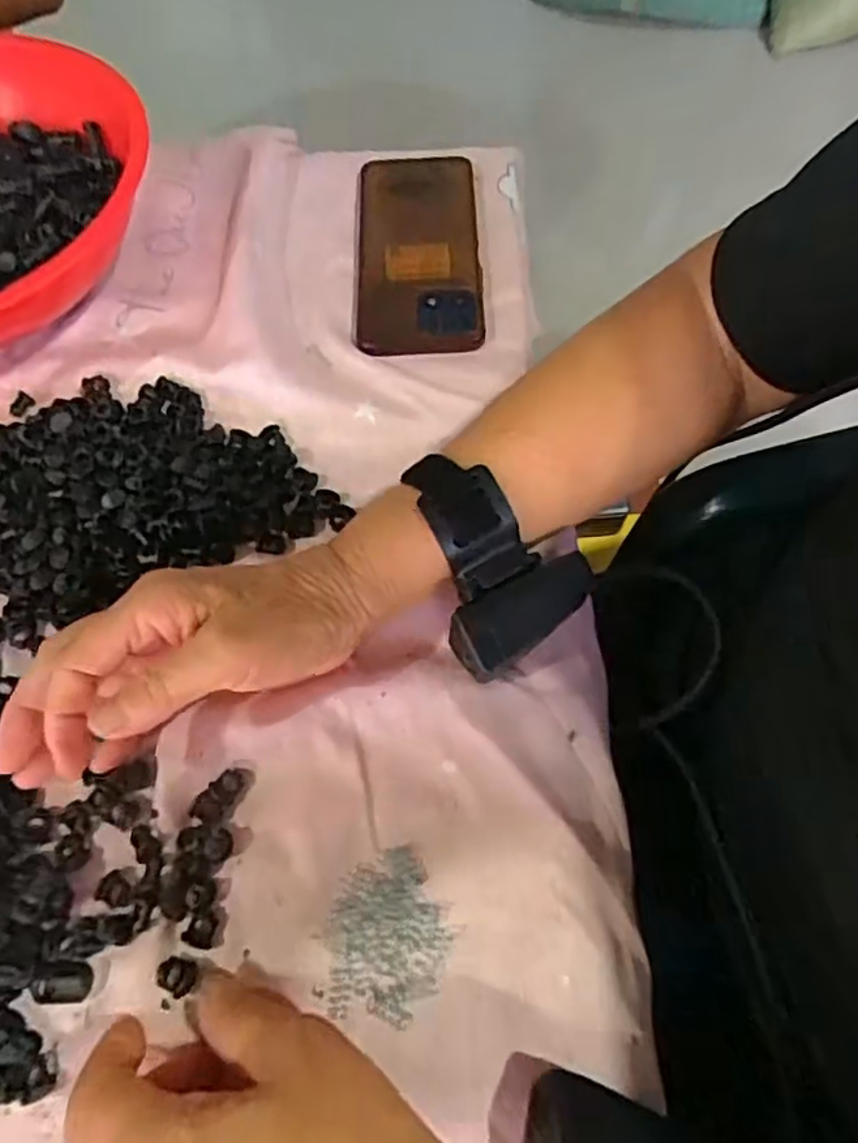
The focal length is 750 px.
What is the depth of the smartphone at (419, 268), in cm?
47.7
